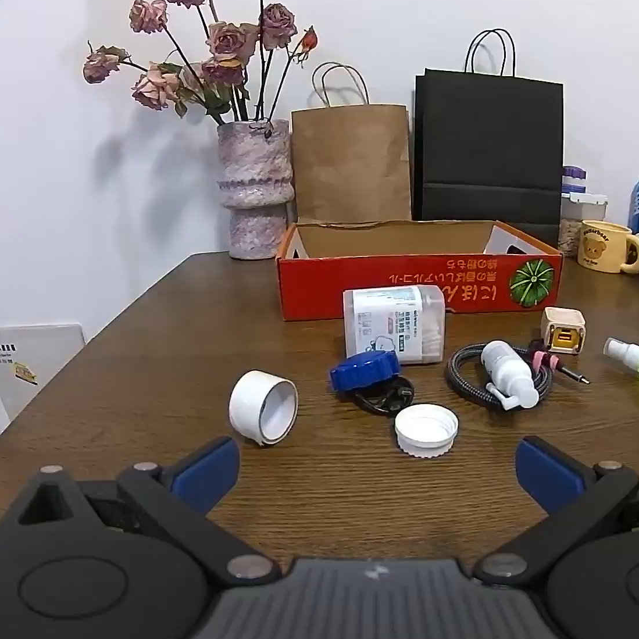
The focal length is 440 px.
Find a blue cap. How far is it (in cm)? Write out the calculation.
Position in the image: (366, 368)
Endpoints: (330, 380), (397, 358)
Apparent size = sqrt((397 - 330)**2 + (380 - 358)**2) = 71 px
True size ~ 5.3 cm
Depth = focal length * true size / apparent size = 440 * 5.3 / 71 = 32.8 cm
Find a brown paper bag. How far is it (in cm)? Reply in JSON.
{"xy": [350, 150], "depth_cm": 72.0}
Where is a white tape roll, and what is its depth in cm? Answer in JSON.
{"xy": [263, 402], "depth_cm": 26.2}
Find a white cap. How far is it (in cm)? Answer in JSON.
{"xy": [628, 352], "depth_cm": 35.7}
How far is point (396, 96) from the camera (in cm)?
73.8
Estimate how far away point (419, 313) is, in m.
0.359
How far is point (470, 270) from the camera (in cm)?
47.5
